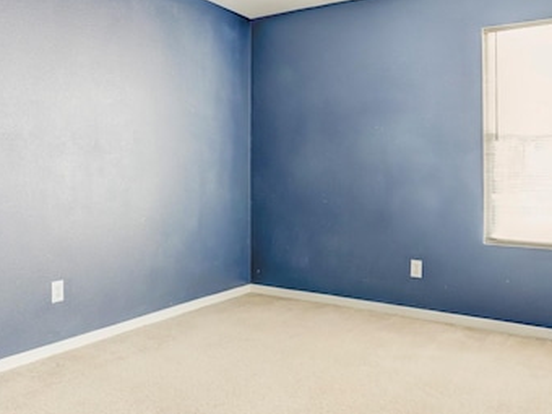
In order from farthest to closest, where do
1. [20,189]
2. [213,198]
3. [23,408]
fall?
[213,198] → [20,189] → [23,408]

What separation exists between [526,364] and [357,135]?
208 cm

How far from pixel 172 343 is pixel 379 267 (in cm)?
173

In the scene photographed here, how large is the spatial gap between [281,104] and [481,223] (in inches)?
77.3

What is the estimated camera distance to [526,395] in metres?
2.73

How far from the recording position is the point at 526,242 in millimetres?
3750

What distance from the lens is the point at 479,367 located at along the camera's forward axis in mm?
3115

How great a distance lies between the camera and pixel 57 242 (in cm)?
336

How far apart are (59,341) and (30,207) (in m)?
0.85

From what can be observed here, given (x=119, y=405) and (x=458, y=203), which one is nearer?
(x=119, y=405)

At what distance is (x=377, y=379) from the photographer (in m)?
2.94

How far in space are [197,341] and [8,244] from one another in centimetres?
129

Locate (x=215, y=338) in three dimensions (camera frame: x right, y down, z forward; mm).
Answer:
(-402, 864, 3647)

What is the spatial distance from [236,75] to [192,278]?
1.82 m

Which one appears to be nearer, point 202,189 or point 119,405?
point 119,405

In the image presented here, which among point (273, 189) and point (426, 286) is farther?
point (273, 189)

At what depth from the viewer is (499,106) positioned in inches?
151

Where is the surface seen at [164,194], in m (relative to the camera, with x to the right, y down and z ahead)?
(-0.84, -0.10, 4.12)

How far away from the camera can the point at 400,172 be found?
422 cm

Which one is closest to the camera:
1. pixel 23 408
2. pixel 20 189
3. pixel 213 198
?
pixel 23 408

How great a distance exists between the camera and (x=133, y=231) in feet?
12.7

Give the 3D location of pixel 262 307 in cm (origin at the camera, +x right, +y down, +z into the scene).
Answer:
(-11, 81, 446)

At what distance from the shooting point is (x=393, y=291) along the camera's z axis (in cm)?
430
